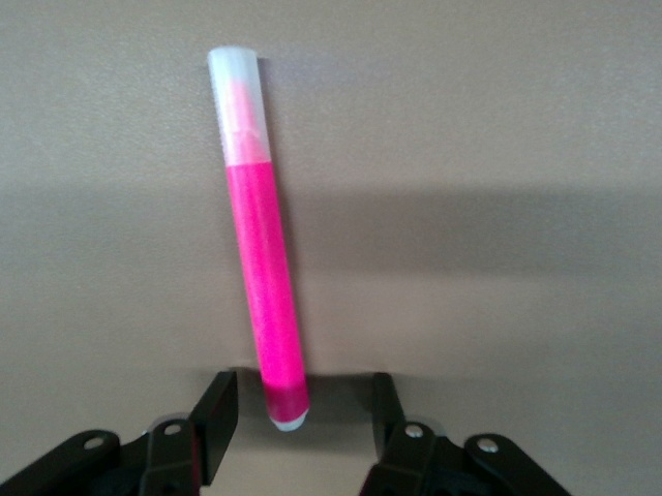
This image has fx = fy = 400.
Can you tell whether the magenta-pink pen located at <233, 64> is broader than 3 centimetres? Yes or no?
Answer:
No.
